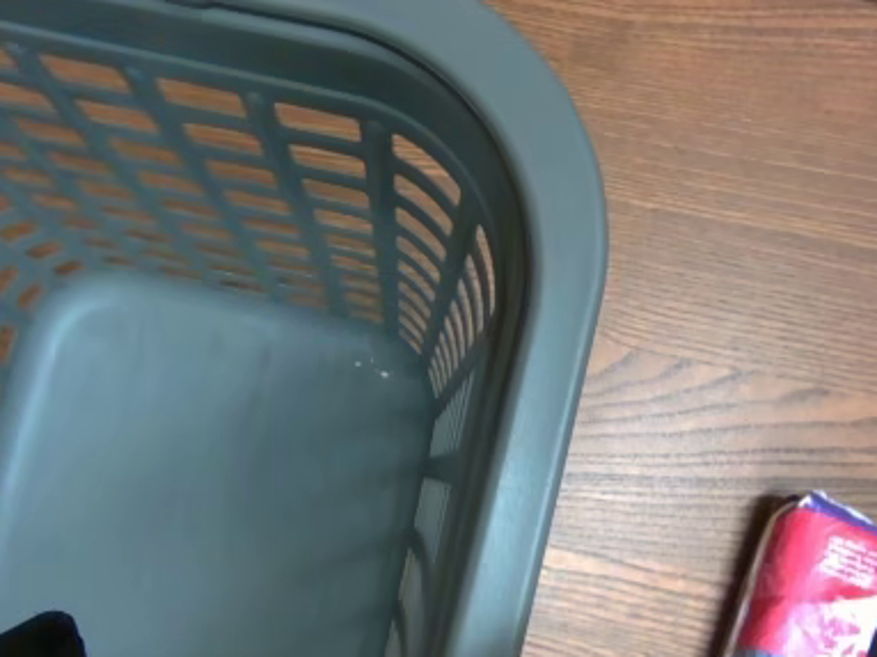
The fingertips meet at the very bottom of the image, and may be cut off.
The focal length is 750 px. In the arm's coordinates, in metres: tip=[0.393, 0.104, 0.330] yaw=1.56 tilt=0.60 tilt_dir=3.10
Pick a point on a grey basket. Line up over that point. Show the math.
Grey basket: at (253, 175)
Spot straight below the gripper: (450, 603)
Error right in the image ≈ -0.069 m
Error up in the image ≈ 0.130 m
Image right, in the arm's axes = (cos(yaw), sin(yaw)) = (cos(1.56), sin(1.56)) = (0.011, 1.000)
Image up, in the arm's axes = (-sin(yaw), cos(yaw)) = (-1.000, 0.011)
Move = error right · image right + error up · image up = -0.069 · (0.011, 1.000) + 0.130 · (-1.000, 0.011) = (-0.131, -0.068) m
Goal = tip + move = (0.393, 0.104) + (-0.131, -0.068) = (0.262, 0.036) m
Distance to move = √((-0.131)² + (-0.068)²) = 0.148 m
Lined up before moving (within 0.02 m)? 0.148 ≥ 0.02, so no
